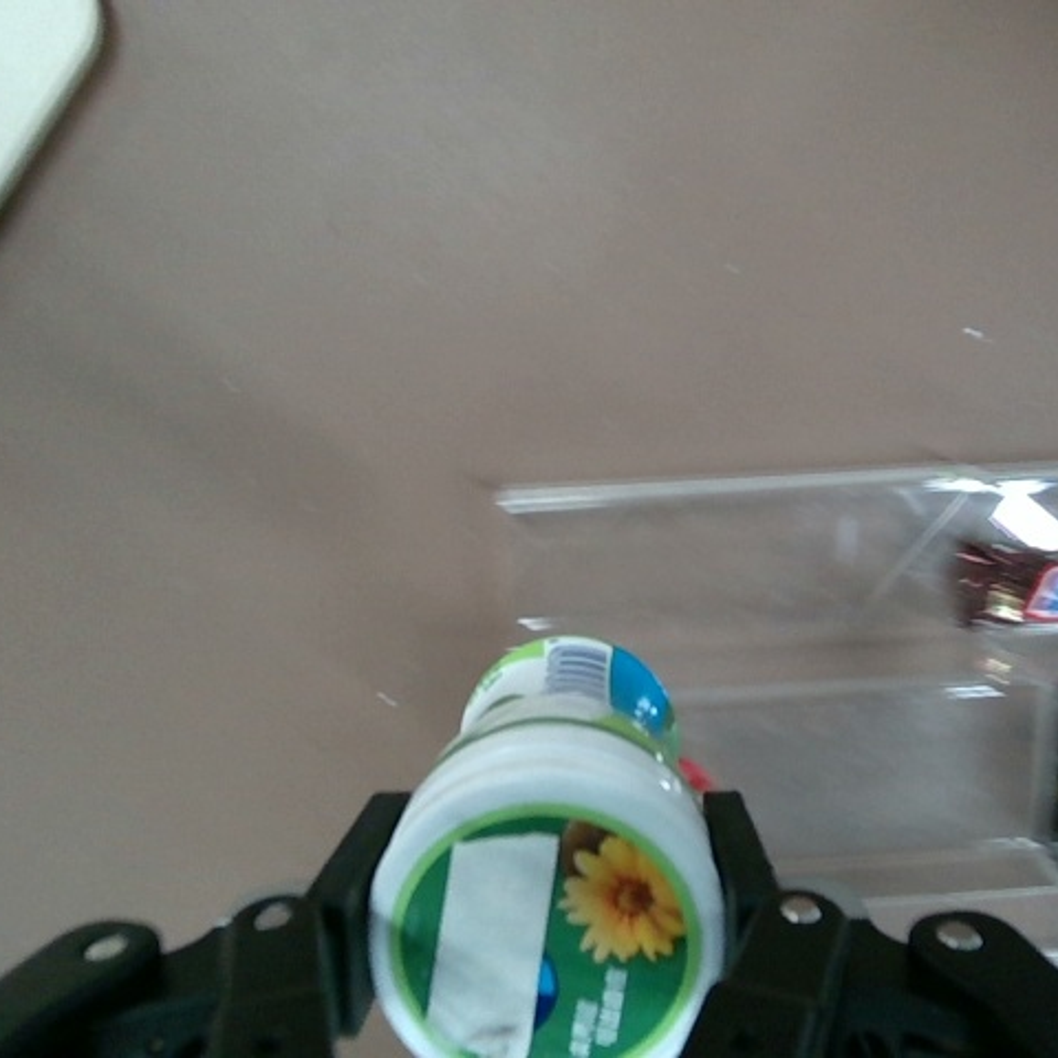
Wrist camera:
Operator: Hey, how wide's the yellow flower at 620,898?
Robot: 14 millimeters
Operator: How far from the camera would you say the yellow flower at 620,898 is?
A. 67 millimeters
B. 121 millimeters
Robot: B
